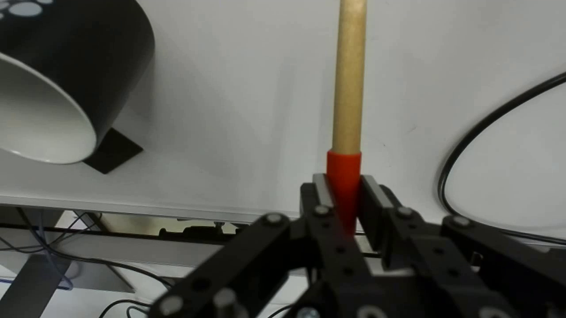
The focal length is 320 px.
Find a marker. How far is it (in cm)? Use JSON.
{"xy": [347, 116], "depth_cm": 15.7}
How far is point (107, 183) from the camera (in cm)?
39.8
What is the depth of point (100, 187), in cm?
40.4
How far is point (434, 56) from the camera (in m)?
0.245
